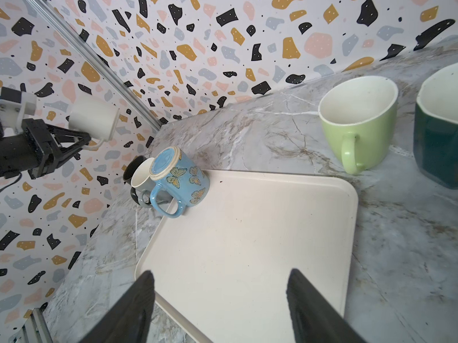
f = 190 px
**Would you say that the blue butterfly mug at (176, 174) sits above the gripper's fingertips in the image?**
Yes.

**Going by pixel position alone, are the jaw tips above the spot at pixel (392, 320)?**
Yes.

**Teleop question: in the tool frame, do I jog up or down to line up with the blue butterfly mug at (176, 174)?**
Down.

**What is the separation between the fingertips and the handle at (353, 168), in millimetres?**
Roughly 210 millimetres.

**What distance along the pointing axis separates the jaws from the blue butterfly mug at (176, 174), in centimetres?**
Roughly 27.6 centimetres.

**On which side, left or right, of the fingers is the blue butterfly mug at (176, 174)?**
Left.

